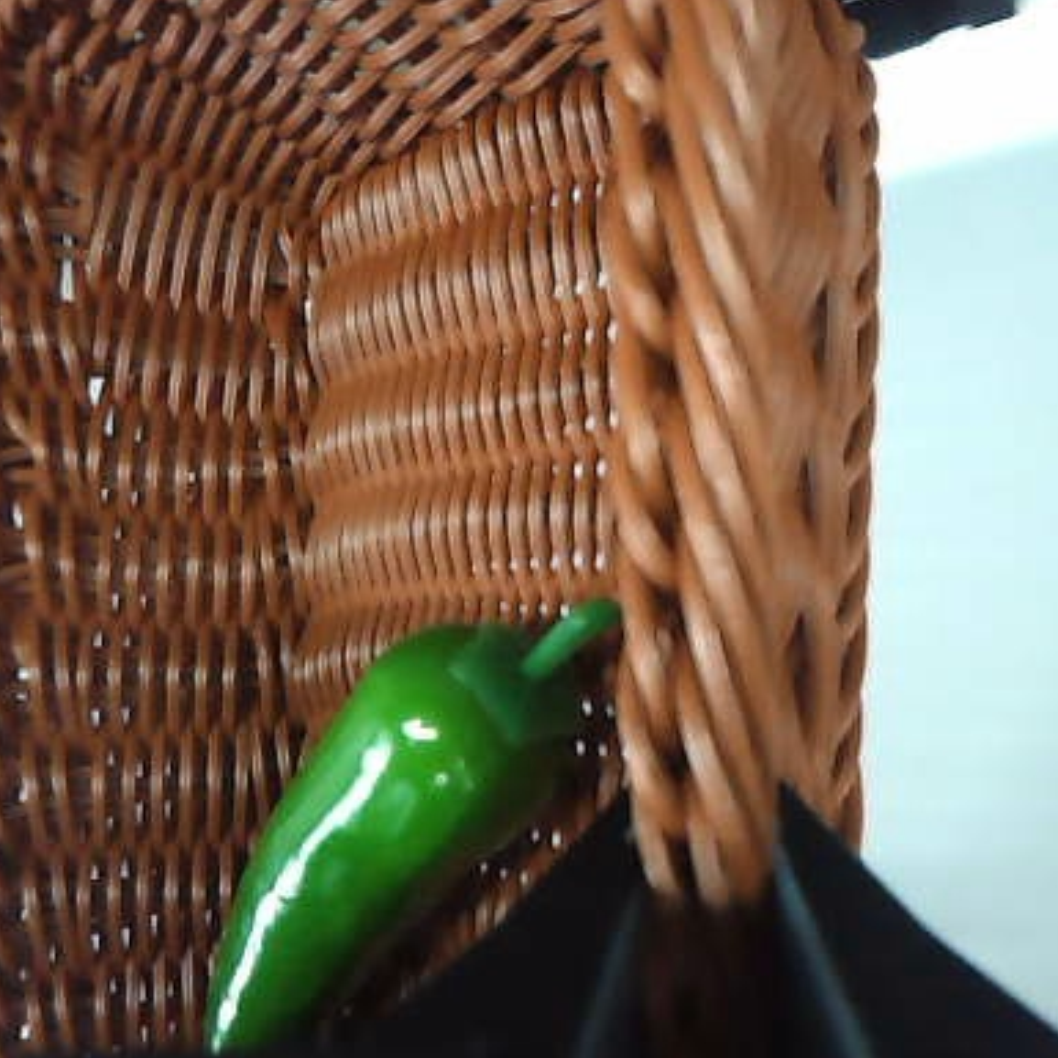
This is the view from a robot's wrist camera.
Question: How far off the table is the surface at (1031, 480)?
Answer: Its height is 0.0 cm.

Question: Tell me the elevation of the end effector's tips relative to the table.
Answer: The drop is 18.5 cm.

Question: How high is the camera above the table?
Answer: It's 29.1 cm up.

